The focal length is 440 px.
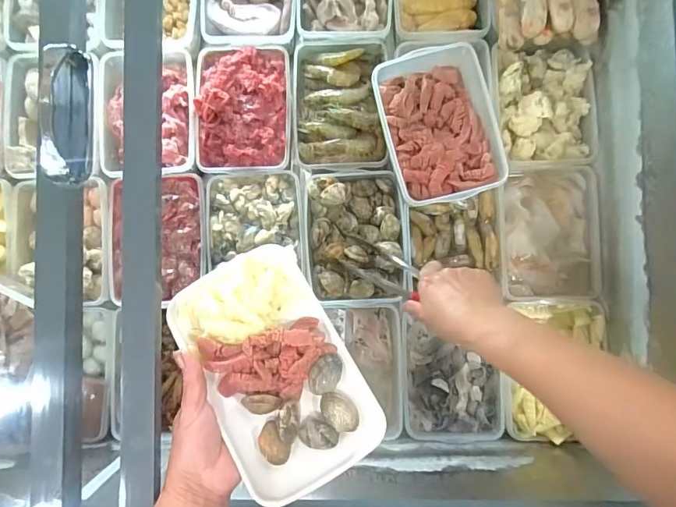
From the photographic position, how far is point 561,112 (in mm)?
577

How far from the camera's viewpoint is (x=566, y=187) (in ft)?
1.972

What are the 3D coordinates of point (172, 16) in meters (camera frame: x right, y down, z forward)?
(-0.241, -0.344, 0.629)

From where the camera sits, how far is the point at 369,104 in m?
0.576

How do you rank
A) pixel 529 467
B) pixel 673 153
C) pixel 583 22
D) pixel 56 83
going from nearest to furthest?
1. pixel 56 83
2. pixel 673 153
3. pixel 529 467
4. pixel 583 22

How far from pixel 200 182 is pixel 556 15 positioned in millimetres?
494

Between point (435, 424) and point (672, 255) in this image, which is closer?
point (672, 255)

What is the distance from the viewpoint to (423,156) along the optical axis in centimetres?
55.0

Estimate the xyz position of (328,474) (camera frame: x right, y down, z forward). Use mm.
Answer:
(-9, 194, 384)

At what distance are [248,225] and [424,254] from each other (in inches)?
9.45

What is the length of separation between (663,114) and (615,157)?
3.37 inches

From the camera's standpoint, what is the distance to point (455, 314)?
0.435 metres

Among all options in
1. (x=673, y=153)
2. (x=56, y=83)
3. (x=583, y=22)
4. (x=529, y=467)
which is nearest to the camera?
(x=56, y=83)

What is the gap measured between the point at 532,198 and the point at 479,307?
0.264 m

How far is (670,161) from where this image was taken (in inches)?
17.53

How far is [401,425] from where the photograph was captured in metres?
0.574

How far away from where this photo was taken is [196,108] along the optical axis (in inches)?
22.82

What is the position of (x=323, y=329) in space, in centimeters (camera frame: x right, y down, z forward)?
(-1.5, 7.2, 41.5)

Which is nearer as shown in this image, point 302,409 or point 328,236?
point 302,409

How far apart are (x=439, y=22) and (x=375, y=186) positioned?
242mm

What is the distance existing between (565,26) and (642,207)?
0.781 feet

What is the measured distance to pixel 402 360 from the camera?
575 mm
